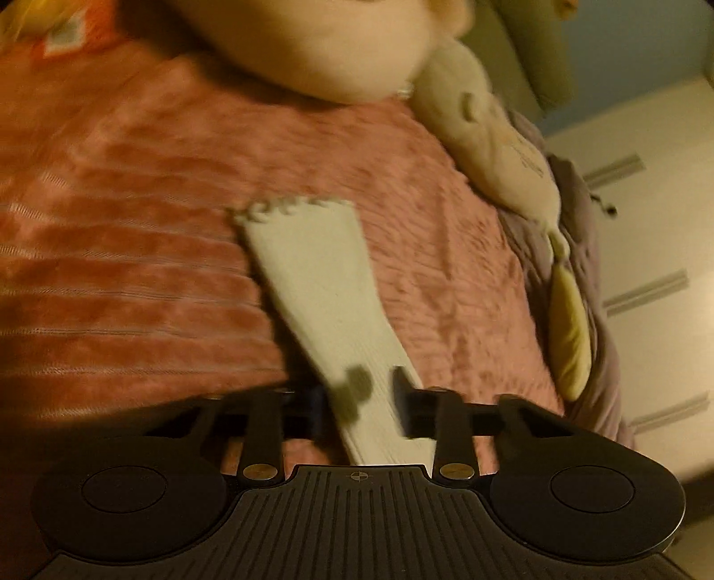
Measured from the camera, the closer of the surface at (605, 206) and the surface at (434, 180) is the surface at (434, 180).
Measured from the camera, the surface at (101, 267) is 82 millimeters away.
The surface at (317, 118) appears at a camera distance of 196 millimeters.
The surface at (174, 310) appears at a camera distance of 101 millimeters.
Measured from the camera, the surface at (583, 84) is 1325 millimeters away.
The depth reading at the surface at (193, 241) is 112 millimeters.
